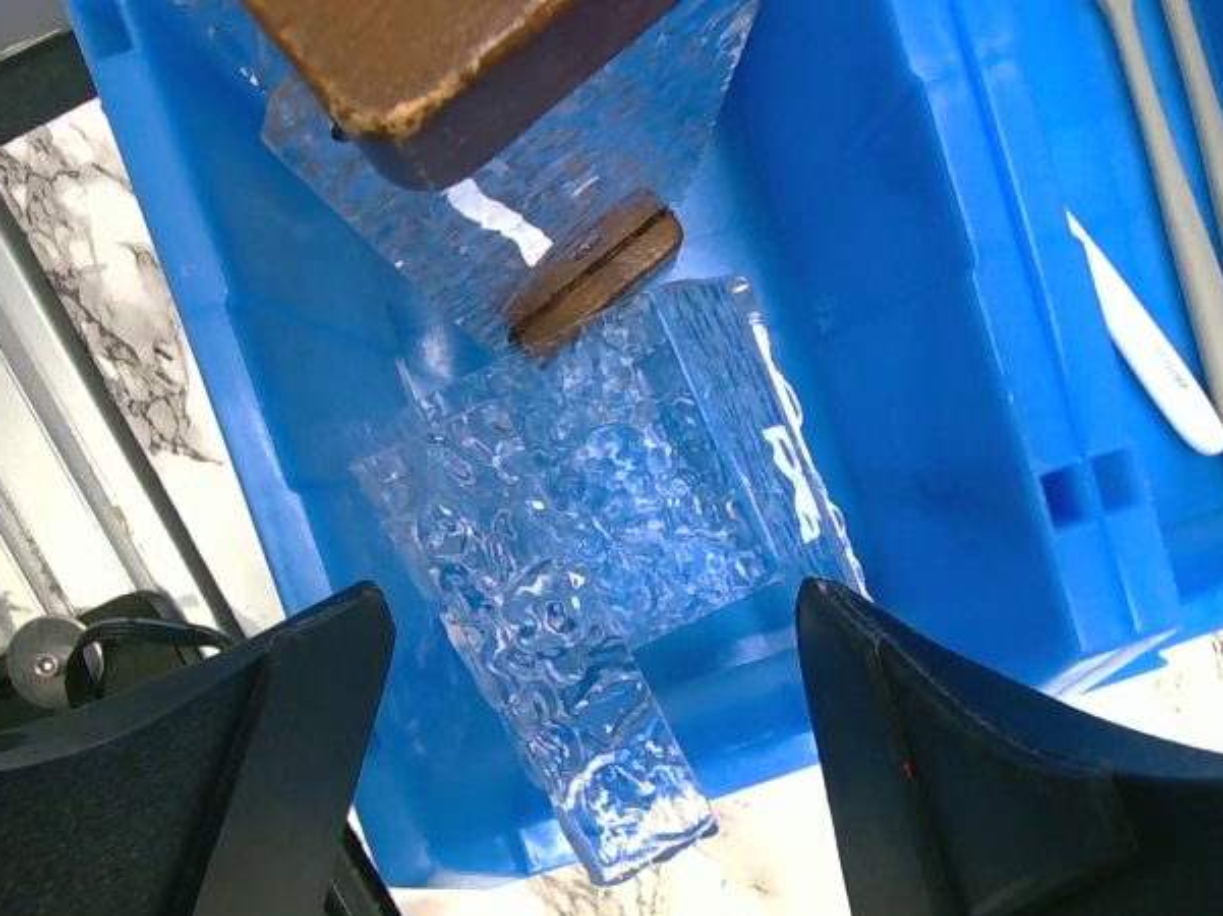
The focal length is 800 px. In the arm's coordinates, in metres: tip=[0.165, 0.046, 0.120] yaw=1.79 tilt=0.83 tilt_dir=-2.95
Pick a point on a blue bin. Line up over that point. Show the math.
Blue bin: pixel (904, 151)
Going straight down, the gripper lands at: (594, 546)
Offset right in the picture ~ 0.062 m
Offset up in the picture ~ 0.087 m
Picture right, in the arm's axes = (cos(yaw), sin(yaw)) = (cos(1.79), sin(1.79)) = (-0.217, 0.976)
Picture up, in the arm's axes = (-sin(yaw), cos(yaw)) = (-0.976, -0.217)
Move = offset right * picture right + offset up * picture up = 0.062 * (-0.217, 0.976) + 0.087 * (-0.976, -0.217) = (-0.098, 0.042) m
New position = tip + move = (0.165, 0.046) + (-0.098, 0.042) = (0.067, 0.088) m
Length of the move = sqrt((-0.098)**2 + 0.042**2) = 0.107 m
Lined up already (within 0.02 m)? 0.107 >= 0.02, so no
